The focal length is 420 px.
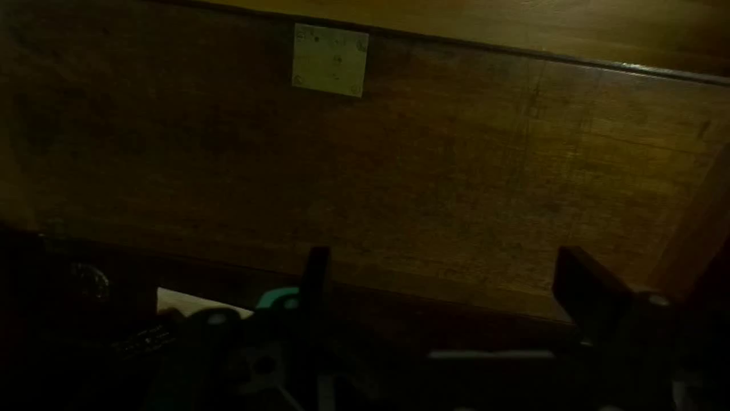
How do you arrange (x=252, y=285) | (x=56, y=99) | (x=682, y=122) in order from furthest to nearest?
(x=252, y=285)
(x=56, y=99)
(x=682, y=122)

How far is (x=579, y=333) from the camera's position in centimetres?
58.0

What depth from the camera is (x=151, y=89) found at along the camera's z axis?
0.48m

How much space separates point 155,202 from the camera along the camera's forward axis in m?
0.56

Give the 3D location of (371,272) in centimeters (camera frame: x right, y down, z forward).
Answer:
(0.5, 8.9, 57.3)

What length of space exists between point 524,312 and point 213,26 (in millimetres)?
528

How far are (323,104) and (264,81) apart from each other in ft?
0.23

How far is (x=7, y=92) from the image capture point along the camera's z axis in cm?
50.5

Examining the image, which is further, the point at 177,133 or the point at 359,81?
the point at 177,133

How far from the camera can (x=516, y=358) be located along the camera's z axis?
95 millimetres

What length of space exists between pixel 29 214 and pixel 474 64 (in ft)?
2.06

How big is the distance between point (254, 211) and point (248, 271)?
3.94 inches

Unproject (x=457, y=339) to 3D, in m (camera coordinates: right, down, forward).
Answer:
(0.133, 0.195, 0.618)

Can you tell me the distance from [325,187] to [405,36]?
19.7cm

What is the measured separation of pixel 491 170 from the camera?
1.597ft

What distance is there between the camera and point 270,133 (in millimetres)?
494

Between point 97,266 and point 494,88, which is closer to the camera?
point 494,88

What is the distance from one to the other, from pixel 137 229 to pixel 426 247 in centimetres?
40.0

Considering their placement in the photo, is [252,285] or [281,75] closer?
[281,75]

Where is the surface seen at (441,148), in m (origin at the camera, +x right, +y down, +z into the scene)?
(0.085, -0.067, 0.481)

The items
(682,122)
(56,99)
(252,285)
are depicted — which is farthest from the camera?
(252,285)

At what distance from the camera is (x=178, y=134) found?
0.51 meters

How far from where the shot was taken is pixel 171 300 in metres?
0.63
